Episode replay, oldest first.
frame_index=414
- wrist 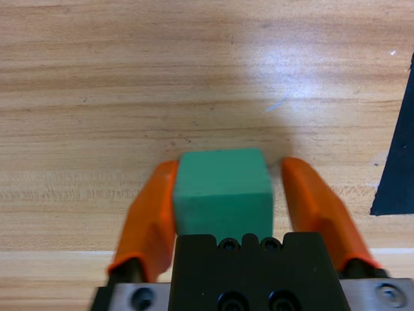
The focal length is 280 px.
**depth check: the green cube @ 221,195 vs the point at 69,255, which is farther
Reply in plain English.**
The point at 69,255 is further.

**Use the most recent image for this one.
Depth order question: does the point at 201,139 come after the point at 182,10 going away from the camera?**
yes

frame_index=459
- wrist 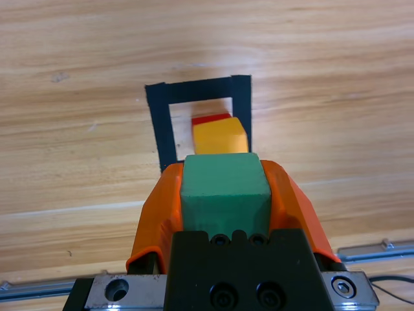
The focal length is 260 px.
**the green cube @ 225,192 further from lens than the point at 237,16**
no

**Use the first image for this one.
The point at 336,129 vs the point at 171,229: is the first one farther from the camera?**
yes

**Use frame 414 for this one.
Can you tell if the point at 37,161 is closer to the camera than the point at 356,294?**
no

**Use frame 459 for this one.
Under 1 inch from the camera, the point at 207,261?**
no

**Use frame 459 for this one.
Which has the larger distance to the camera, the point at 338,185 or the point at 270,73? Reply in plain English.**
The point at 338,185 is the more distant one.

